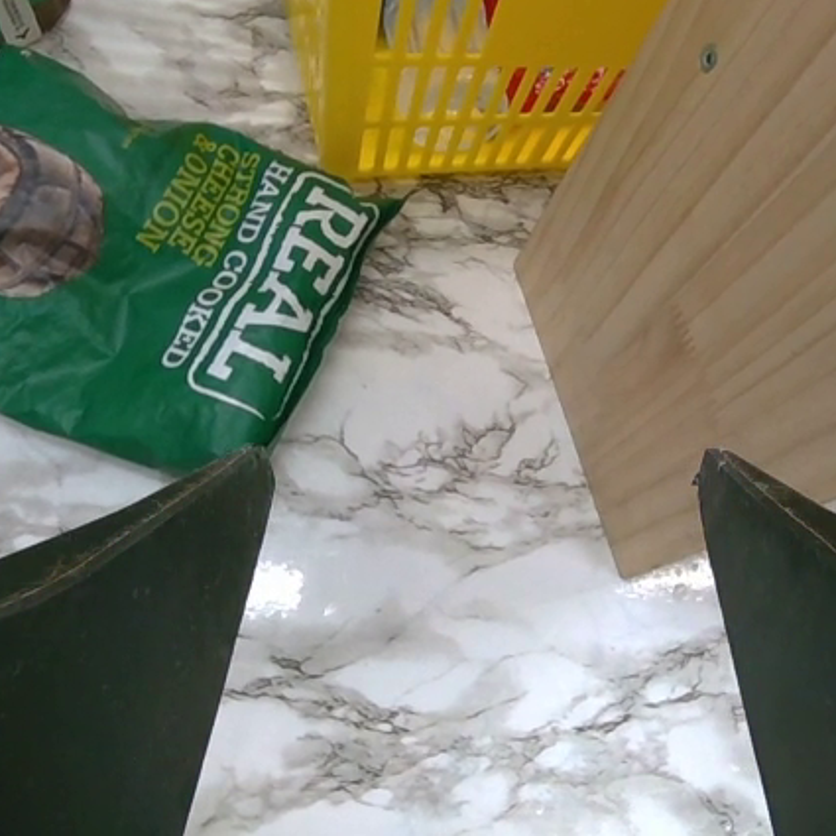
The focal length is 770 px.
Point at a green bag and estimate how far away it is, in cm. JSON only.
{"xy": [130, 284], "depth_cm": 36.5}
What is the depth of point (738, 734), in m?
0.402
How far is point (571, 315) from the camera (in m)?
0.418
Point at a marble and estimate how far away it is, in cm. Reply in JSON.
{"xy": [451, 669], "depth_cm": 37.1}
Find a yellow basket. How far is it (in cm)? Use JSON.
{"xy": [494, 87], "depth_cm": 40.3}
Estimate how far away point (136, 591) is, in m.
0.099
